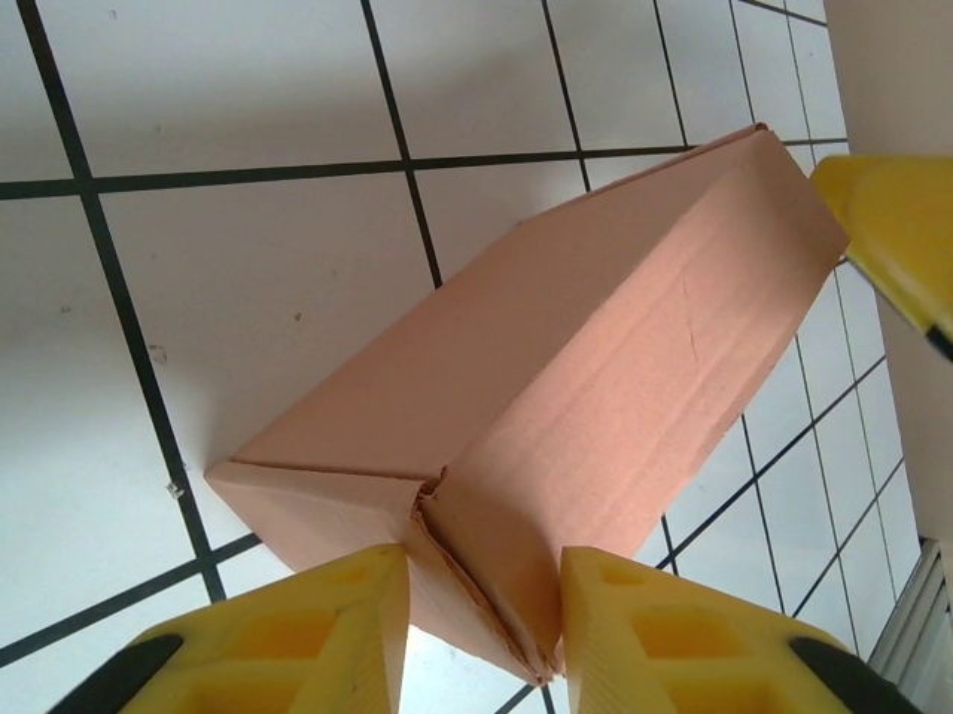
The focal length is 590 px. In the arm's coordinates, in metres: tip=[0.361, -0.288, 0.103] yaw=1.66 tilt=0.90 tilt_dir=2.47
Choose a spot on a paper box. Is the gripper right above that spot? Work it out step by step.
Paper box: at (533, 412)
Spot straight below the gripper: (482, 574)
Gap right in the image ~ 0.009 m
Gap up in the image ~ 0.026 m
Image right, in the arm's axes = (cos(yaw), sin(yaw)) = (cos(1.66), sin(1.66)) = (-0.089, 0.996)
Image up, in the arm's axes = (-sin(yaw), cos(yaw)) = (-0.996, -0.089)
Move = gap right * image right + gap up * image up = 0.009 * (-0.089, 0.996) + 0.026 * (-0.996, -0.089) = (-0.027, 0.007) m
New position = tip + move = (0.361, -0.288) + (-0.027, 0.007) = (0.334, -0.281) m
Distance to move = sqrt((-0.027)**2 + 0.007**2) = 0.028 m
Lined up (within 0.02 m)? 0.028 >= 0.02, so no
